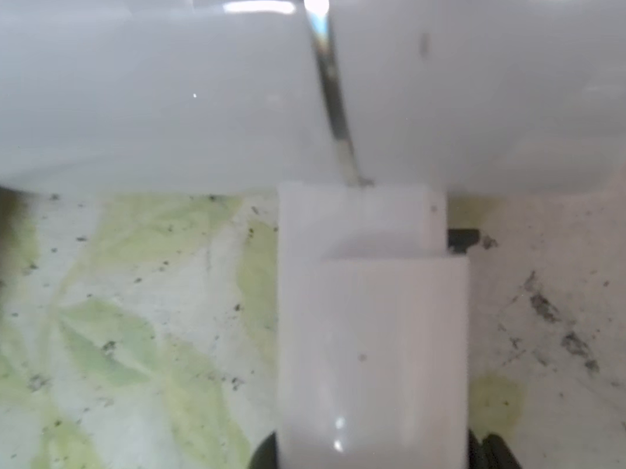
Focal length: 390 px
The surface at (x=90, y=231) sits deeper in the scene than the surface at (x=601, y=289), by 1.4 inches.
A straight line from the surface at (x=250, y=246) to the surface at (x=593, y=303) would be 4.0 inches long.
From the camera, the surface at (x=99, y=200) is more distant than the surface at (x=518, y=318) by 1.1 inches.
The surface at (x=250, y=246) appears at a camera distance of 4.8 inches.
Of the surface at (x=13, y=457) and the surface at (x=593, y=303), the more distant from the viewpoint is the surface at (x=13, y=457).
